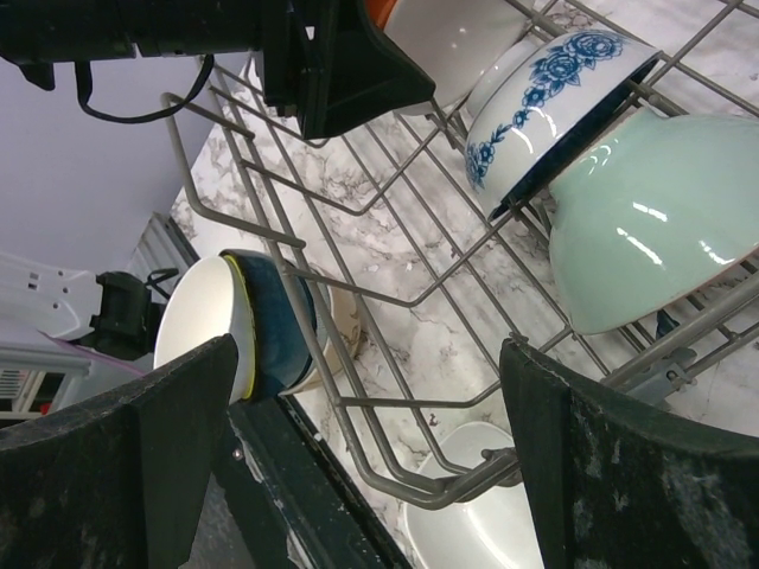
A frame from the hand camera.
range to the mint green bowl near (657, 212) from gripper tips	11.8 cm
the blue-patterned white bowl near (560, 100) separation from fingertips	14.6 cm
